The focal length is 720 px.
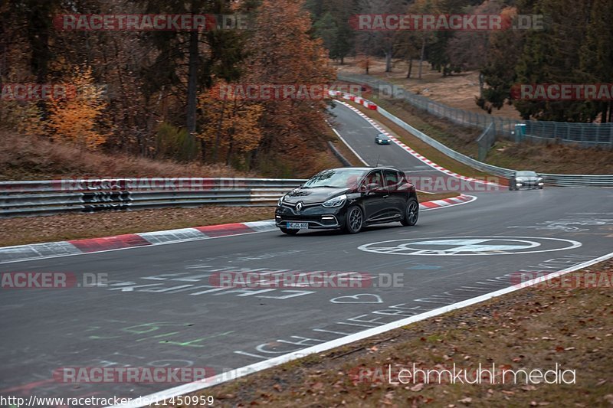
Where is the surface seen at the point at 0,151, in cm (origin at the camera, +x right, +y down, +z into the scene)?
(-909, -157, 2128)

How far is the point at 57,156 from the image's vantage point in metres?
22.3

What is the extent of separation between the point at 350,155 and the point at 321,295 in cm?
5901

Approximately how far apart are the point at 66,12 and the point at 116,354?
29.6 meters

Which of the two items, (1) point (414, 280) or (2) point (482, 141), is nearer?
(1) point (414, 280)

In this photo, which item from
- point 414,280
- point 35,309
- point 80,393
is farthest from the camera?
point 414,280

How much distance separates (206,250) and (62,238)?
10.5 feet

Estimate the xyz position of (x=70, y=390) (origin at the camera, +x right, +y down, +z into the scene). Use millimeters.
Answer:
(-1771, 1395, 5367)

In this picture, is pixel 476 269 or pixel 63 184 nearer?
pixel 476 269

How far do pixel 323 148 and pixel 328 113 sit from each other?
96.9 inches

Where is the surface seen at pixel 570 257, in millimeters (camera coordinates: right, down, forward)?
(4730, 961, 12836)

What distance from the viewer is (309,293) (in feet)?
31.0

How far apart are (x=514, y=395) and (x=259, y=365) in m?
2.10

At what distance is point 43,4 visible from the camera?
2878cm

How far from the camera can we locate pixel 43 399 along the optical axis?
16.9ft

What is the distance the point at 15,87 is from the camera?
28.6 metres

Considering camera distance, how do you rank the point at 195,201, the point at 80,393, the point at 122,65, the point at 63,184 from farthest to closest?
the point at 122,65, the point at 195,201, the point at 63,184, the point at 80,393

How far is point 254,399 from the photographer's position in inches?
202

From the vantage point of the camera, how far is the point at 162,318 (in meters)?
7.88

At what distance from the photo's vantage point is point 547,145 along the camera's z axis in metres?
62.2

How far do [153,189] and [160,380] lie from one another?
15594 mm

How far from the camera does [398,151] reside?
7162cm

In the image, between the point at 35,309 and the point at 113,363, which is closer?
the point at 113,363
